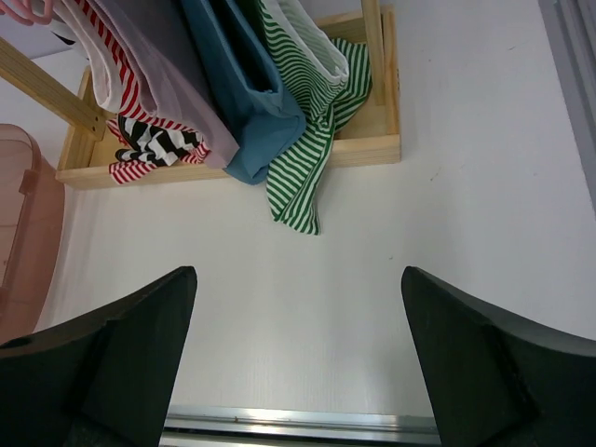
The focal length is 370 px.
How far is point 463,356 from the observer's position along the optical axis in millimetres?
94

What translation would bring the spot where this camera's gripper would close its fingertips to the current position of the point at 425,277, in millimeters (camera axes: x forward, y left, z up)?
(-24, -44, 2)

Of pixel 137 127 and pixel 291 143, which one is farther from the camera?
pixel 137 127

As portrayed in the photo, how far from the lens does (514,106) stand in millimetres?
493

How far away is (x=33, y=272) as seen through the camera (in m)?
0.56

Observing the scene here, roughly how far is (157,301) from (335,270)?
0.39 metres

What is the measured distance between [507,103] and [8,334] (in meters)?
0.77

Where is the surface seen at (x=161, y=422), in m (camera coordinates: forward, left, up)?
(0.115, 0.045, -0.062)

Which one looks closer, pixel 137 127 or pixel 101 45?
pixel 101 45

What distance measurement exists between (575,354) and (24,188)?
0.67m

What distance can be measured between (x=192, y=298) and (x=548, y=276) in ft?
1.42

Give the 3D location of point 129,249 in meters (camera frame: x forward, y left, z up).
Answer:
(0.591, 0.280, -0.035)

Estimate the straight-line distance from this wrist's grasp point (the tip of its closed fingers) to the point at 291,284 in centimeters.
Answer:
35.6

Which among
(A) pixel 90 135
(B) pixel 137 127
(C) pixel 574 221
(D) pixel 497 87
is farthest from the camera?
(A) pixel 90 135

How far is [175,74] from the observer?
1.150 feet

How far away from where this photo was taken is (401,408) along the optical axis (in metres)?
0.42

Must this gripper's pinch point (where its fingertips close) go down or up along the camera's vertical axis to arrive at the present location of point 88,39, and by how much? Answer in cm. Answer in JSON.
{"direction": "up", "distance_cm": 18.4}

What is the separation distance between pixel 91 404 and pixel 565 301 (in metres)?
0.48

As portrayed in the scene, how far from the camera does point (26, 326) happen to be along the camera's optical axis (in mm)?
550

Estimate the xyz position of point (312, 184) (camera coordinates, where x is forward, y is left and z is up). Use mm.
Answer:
(483, -14, 56)

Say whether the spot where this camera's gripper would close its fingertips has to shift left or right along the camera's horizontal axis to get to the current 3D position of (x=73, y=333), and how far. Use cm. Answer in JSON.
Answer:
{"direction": "left", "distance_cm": 5.0}

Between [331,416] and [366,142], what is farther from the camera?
[366,142]

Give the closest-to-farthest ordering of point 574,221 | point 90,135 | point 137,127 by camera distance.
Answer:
point 574,221
point 137,127
point 90,135

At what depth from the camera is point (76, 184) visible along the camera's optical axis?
0.64m

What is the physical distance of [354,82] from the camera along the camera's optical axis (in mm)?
522

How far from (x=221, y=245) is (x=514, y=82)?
1.570 feet

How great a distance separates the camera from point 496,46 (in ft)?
1.73
